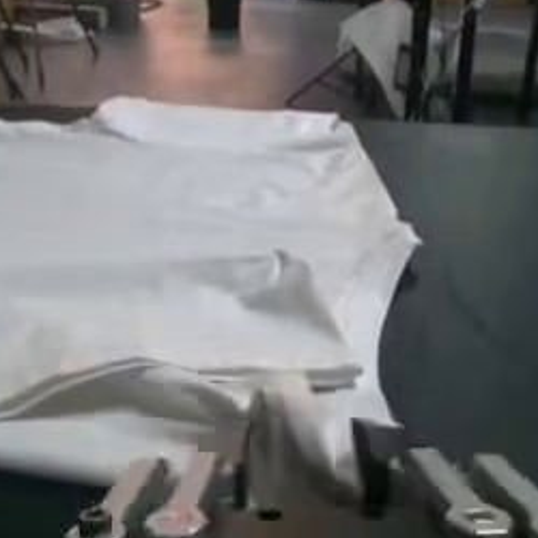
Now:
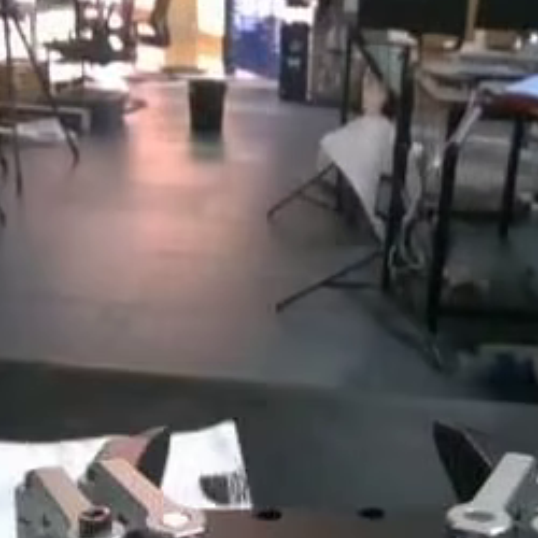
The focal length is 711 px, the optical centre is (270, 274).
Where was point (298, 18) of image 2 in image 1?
out of view
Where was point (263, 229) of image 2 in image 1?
hidden
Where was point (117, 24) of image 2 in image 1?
out of view
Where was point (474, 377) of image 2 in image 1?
hidden
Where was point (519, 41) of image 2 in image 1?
out of view
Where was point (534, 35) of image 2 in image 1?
out of view
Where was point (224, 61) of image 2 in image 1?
out of view
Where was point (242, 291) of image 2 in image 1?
hidden
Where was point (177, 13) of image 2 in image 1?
out of view
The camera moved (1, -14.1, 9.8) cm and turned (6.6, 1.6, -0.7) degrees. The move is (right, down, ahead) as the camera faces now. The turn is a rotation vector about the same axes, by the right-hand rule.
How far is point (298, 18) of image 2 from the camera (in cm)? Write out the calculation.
Match in image 1: out of view, so can't triangulate
Estimated depth ≈ 639.4 cm
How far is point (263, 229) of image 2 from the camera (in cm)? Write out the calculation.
Match in image 1: hidden, so can't triangulate
Estimated depth ≈ 325.3 cm
